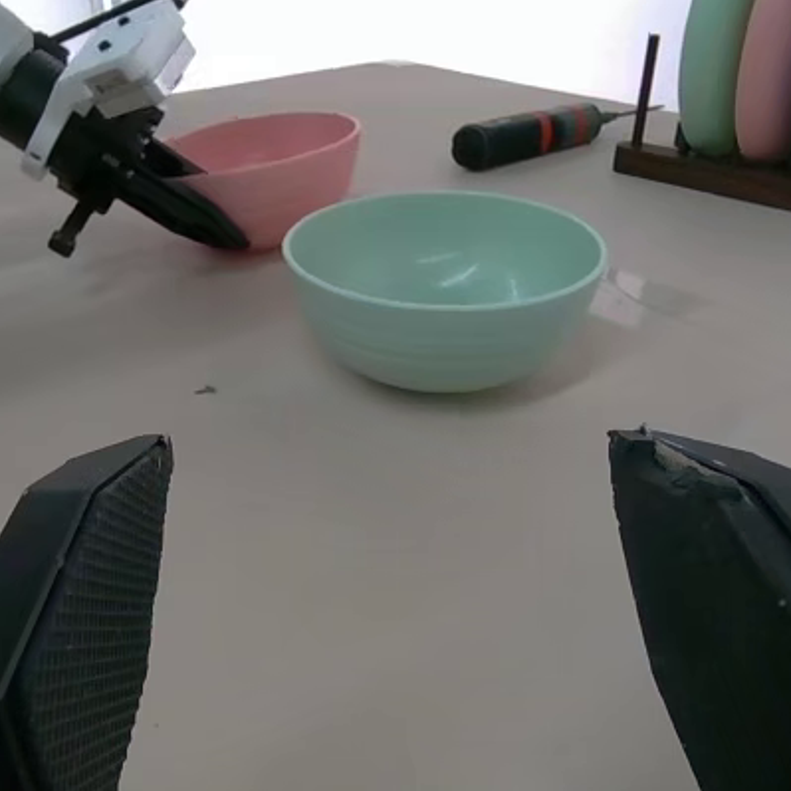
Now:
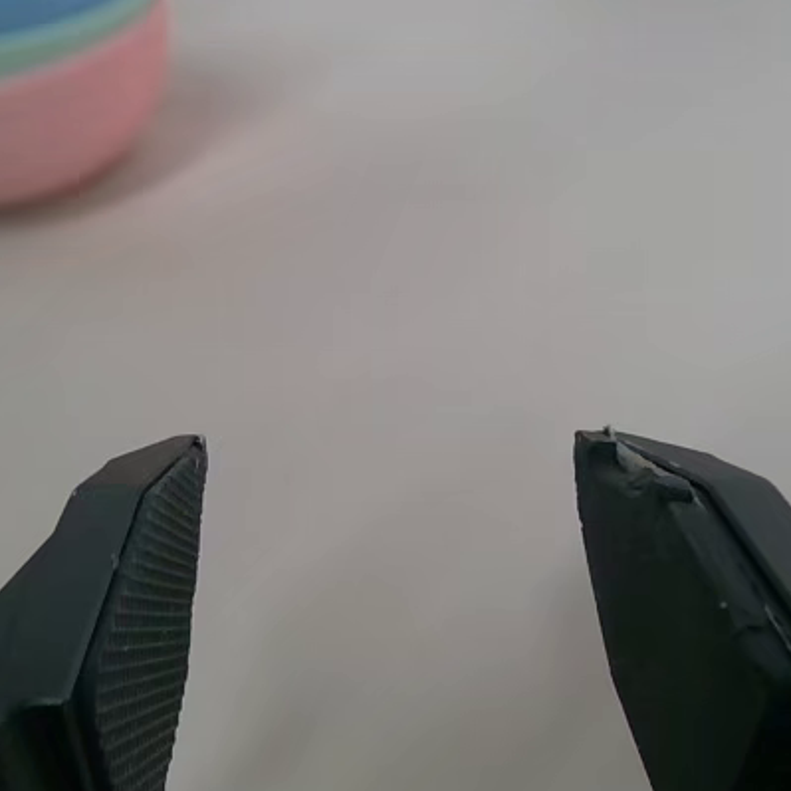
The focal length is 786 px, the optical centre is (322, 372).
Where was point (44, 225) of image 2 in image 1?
hidden
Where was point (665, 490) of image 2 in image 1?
on the gripper
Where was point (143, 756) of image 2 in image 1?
on the gripper
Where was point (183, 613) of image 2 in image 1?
on the gripper
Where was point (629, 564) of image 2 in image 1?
on the gripper
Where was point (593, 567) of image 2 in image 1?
on the gripper
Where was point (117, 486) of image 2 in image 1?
on the gripper
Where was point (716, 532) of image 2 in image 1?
on the gripper
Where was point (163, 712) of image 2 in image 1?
on the gripper
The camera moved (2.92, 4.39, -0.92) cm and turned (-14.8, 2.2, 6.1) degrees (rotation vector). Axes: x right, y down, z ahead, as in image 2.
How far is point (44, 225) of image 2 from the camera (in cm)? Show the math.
In image 1: hidden, so can't triangulate
Depth by eye ~ 26.4 cm
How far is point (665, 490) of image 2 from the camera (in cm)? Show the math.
In image 1: it moves with the camera, so can't triangulate
Depth by eye ~ 7.5 cm
